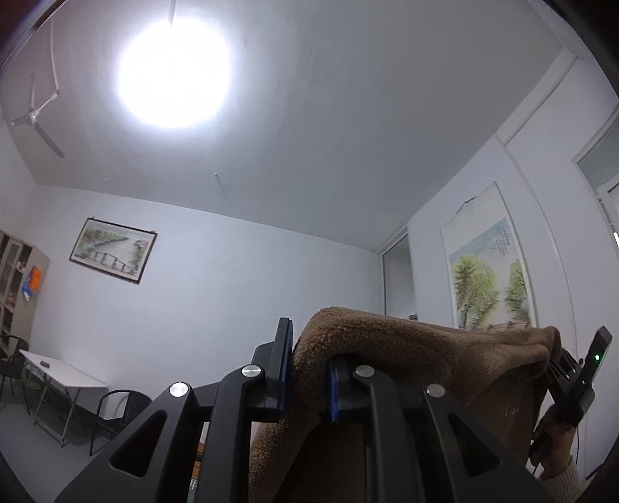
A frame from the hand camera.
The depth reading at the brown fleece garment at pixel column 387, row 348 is 3.5 inches.
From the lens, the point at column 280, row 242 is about 113.9 inches away.
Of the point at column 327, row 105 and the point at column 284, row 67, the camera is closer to the point at column 284, row 67.
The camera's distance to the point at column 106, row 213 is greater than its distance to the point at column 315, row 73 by 42.1 inches.
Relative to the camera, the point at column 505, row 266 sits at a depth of 46.9 inches.
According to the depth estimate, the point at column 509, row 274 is 45.0 inches from the camera.
